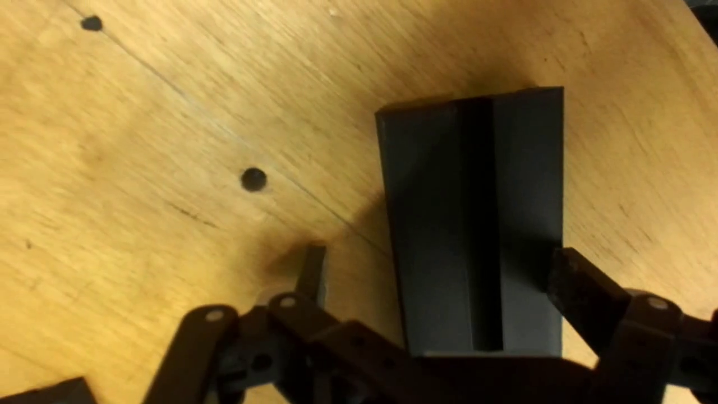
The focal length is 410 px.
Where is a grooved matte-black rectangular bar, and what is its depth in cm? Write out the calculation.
Pixel: (472, 149)
Edges: (389, 222), (562, 221)
Size in pixels = sqrt((562 - 389)^2 + (222 - 221)^2) = 173 px
Physical size ≈ 6.0 cm
Depth = focal length * physical size / size in pixels = 410 * 6.0 / 173 = 14.2 cm
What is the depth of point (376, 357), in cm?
8.6
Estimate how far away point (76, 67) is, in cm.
13.4
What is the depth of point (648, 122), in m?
0.16
